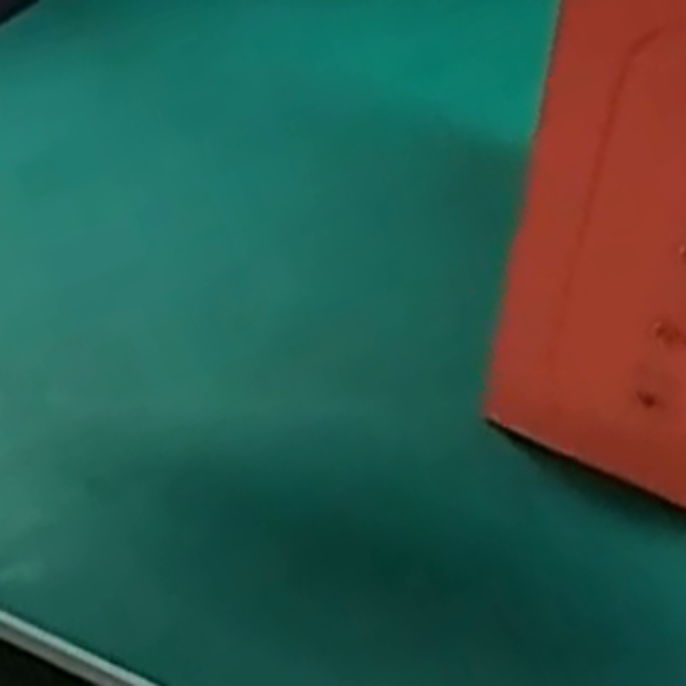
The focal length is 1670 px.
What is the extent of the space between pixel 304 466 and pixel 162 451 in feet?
0.115

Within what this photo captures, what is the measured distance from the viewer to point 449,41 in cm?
46.4

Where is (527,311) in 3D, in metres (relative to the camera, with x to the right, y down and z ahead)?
(0.041, -0.007, 0.364)

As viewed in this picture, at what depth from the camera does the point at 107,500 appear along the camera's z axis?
0.407m

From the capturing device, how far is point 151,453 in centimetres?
41.1

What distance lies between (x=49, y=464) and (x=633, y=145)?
0.584 feet

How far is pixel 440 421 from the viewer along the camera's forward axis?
417 millimetres

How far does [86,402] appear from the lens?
1.365 ft

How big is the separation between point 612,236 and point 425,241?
0.384ft

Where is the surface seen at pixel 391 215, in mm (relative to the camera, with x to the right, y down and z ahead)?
(13, -33, 440)

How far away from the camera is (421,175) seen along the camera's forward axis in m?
0.445

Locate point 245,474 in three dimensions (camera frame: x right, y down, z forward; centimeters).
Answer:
(-2.4, 3.2, 41.1)

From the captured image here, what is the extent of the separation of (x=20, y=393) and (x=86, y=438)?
0.066ft

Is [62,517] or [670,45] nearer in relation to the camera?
[670,45]

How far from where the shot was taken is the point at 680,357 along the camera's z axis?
349mm

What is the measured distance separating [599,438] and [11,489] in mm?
142

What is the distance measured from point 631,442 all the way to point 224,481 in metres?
0.100

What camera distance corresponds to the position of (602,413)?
38.0cm

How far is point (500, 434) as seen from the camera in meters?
0.417
